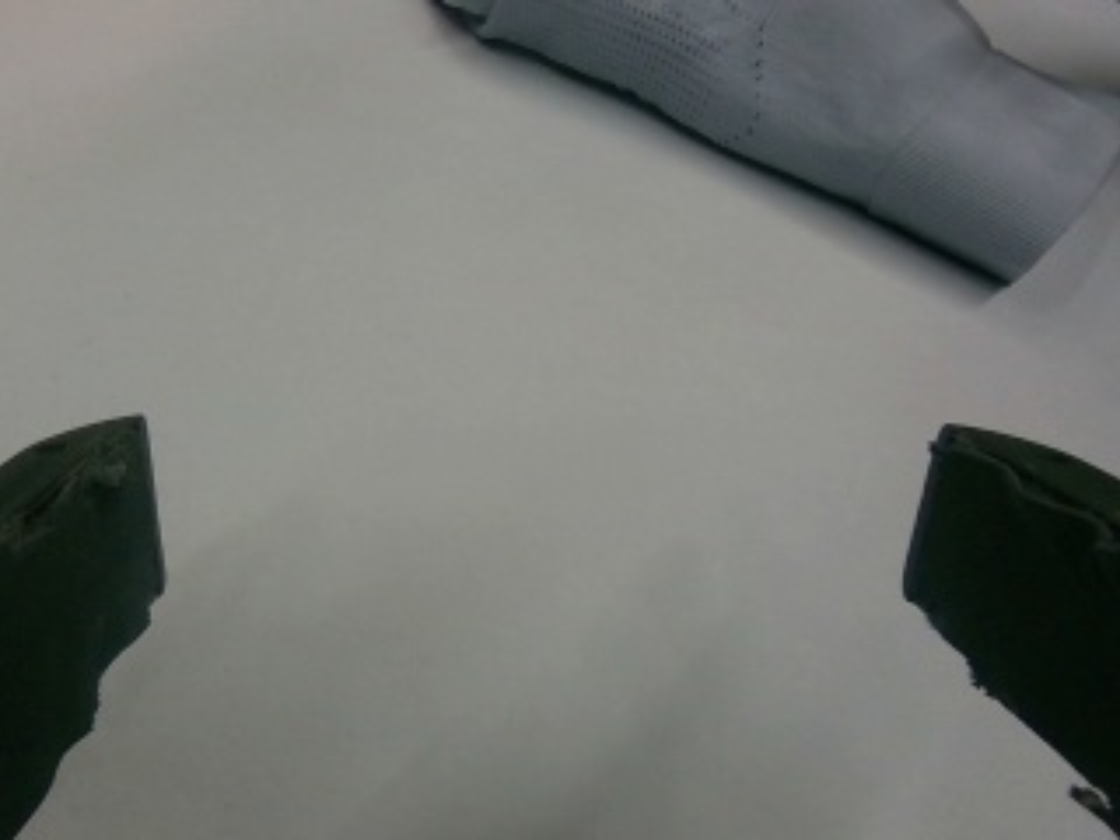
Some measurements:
The ribbed hem at column 995, row 173 width? -> Close to 51 millimetres.
Estimate the camera's range to the ribbed hem at column 995, row 173. -> Estimated at 238 millimetres.
Can you measure the garment at column 862, row 92 to the ribbed hem at column 995, row 173? -> ~51 millimetres
Please tell me the depth of the garment at column 862, row 92 as seen from the camera. -> Looks like 259 millimetres.
